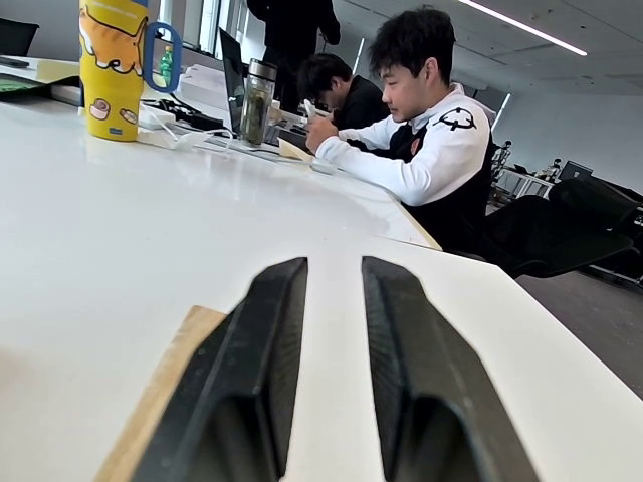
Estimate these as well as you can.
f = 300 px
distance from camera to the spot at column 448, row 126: 29.8 inches
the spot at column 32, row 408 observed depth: 4.8 inches
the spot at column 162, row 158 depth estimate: 18.3 inches
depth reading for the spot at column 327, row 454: 5.6 inches
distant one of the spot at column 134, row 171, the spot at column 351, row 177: the spot at column 351, row 177
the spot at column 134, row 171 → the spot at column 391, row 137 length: 36.1 inches
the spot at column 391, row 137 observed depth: 43.4 inches
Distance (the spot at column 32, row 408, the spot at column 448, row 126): 33.5 inches
